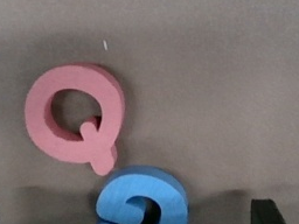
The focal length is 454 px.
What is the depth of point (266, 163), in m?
0.156
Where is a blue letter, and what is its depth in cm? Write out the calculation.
Position in the image: (143, 214)
Opposite edges: (95, 212), (187, 216)
Size in pixels = √((187 - 95)² + (216 - 212)²) = 92 px
True size ≈ 3.1 cm
Distance = focal length × true size / size in pixels = 454 × 3.1 / 92 = 15.3 cm
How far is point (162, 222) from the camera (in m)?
0.151
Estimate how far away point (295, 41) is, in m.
0.151
